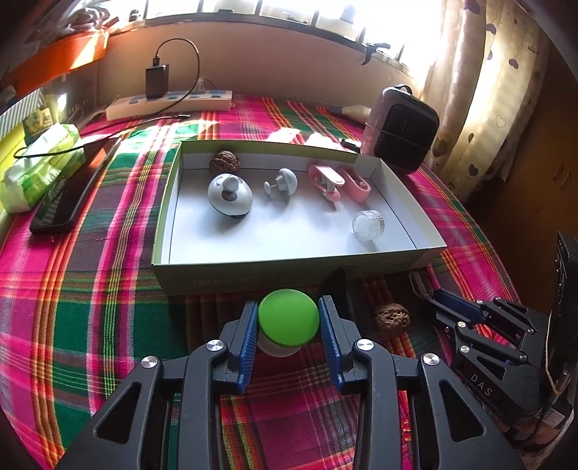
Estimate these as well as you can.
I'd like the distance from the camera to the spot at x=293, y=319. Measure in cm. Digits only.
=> 10.8
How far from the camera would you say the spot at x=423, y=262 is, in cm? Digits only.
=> 18.7
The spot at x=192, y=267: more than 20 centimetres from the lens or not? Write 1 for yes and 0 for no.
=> 0
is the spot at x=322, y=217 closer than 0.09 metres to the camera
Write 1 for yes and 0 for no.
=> 0
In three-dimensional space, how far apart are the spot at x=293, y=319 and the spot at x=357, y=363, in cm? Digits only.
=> 4.3
